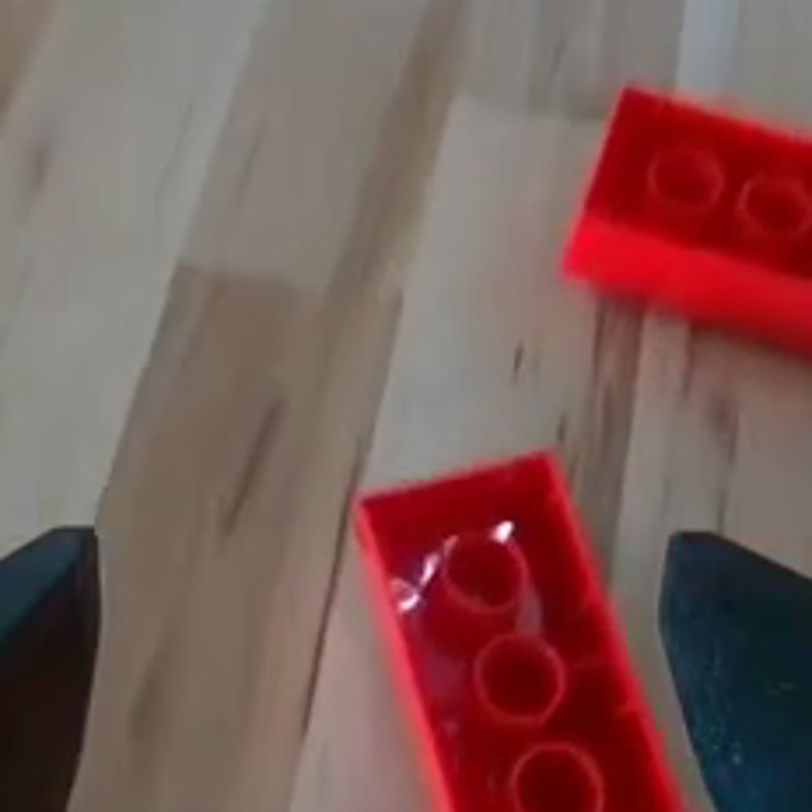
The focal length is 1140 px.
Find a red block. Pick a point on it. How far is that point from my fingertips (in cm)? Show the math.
Where the fingertips would meet: at (403, 590), depth ≈ 11.0 cm
Red block: at (526, 733), depth ≈ 15.9 cm
Ahead = object depth - fingertip depth = 15.9 - 11.0 = 4.9 cm
Right of the fingertips ≈ 2.2 cm
Down from the fingertips ≈ 2.9 cm
Distance = sqrt(ahead^2 + right^2 + down^2) = sqrt(4.9^2 + 2.2^2 + 2.9^2) = 6.1 cm
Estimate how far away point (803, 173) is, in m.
0.197
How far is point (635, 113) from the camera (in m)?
0.202
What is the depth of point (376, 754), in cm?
17.7
